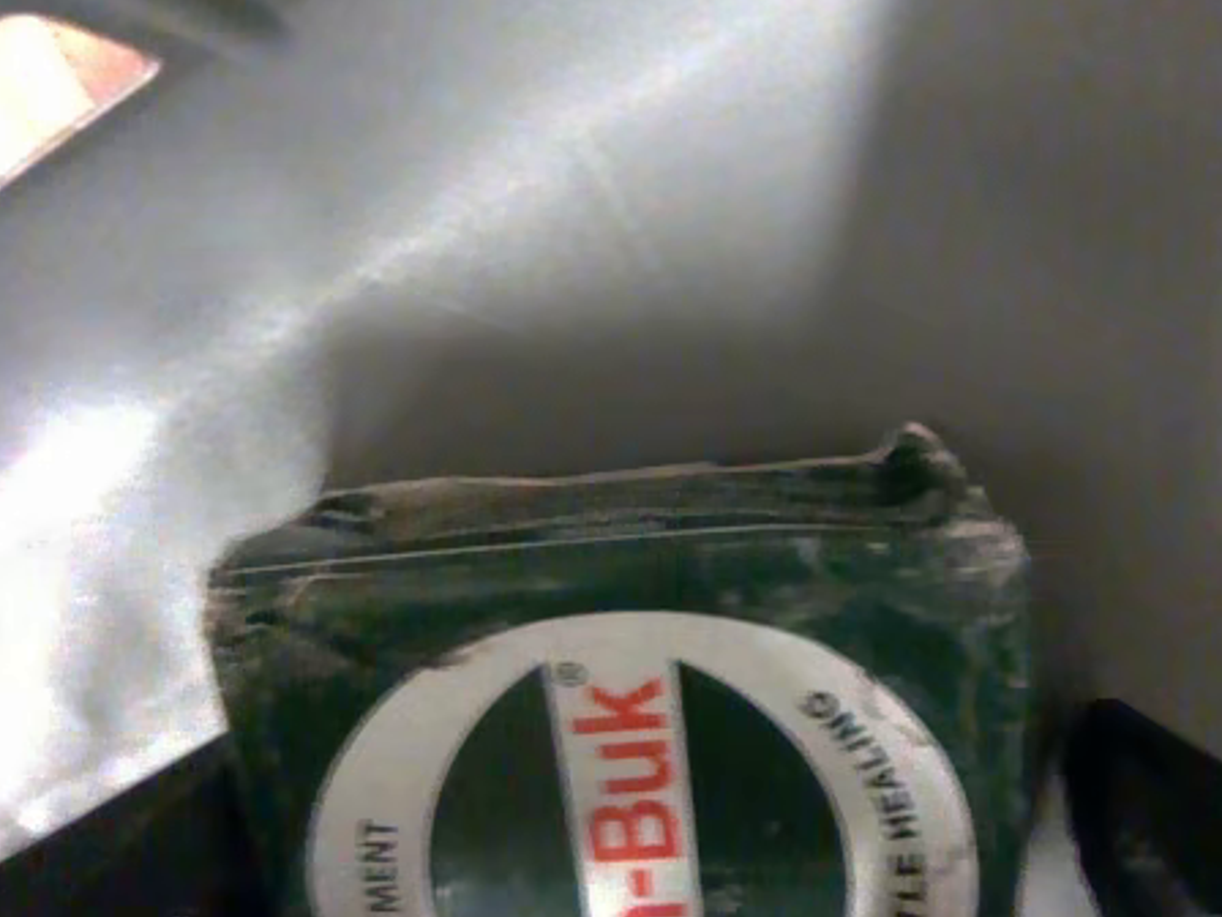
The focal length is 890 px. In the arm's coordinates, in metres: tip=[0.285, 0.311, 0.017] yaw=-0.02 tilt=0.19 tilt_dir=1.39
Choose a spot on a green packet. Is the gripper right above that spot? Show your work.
Green packet: pixel (623, 697)
Where the gripper would land: (679, 751)
Offset right in the image ≈ -0.005 m
Offset up in the image ≈ 0.017 m
Image right, in the arm's axes = (cos(yaw), sin(yaw)) = (cos(-0.02), sin(-0.02)) = (1.000, -0.020)
Image up, in the arm's axes = (-sin(yaw), cos(yaw)) = (0.020, 1.000)
Move = offset right * image right + offset up * image up = -0.005 * (1.000, -0.020) + 0.017 * (0.020, 1.000) = (-0.005, 0.017) m
Goal = tip + move = (0.285, 0.311) + (-0.005, 0.017) = (0.280, 0.328) m
Distance to move = sqrt((-0.005)^2 + 0.017^2) = 0.018 m
Lined up (within 0.02 m)? 0.018 < 0.02, so yes
